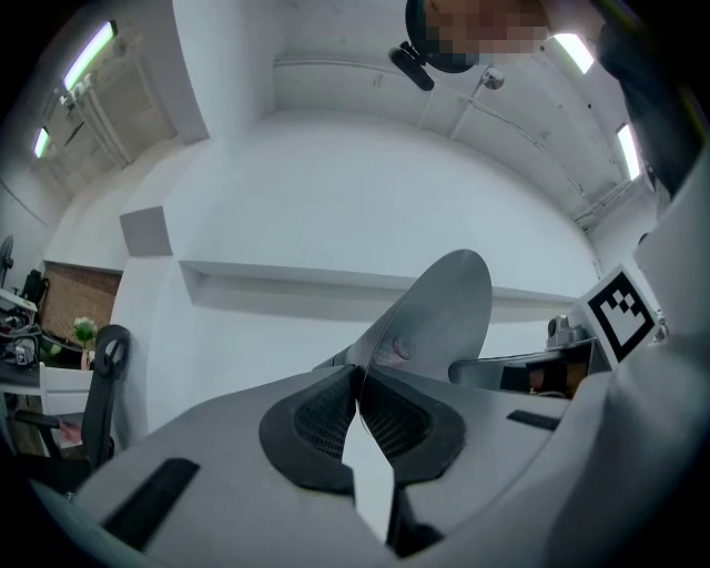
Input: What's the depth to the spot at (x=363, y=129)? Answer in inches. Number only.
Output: 39.2
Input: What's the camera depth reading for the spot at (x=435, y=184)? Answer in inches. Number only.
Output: 33.1
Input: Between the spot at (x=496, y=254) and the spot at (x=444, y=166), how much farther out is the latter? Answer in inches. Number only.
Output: 9.1
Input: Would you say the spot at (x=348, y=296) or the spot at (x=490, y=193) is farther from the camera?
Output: spot at (x=490, y=193)
